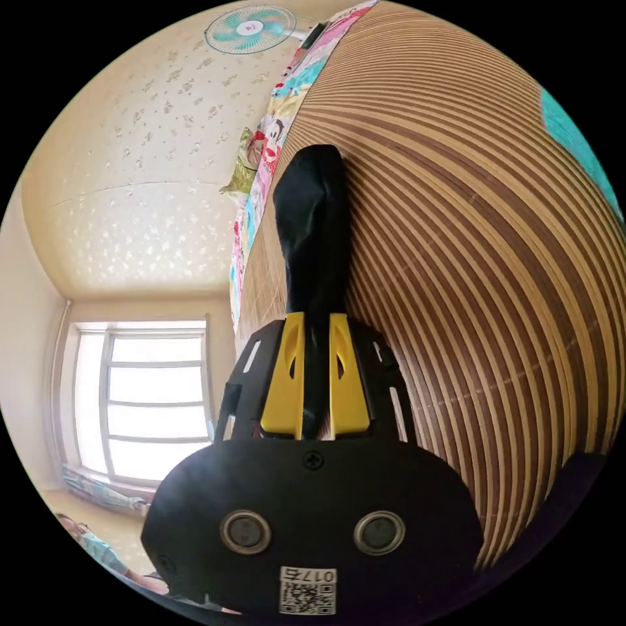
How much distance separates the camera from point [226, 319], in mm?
2006 mm.

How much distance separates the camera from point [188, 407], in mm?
1592 mm.

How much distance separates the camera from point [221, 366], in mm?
1786 mm.

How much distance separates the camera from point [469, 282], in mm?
84 mm.

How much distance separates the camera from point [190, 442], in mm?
1405 mm.

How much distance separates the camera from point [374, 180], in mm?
139 mm.

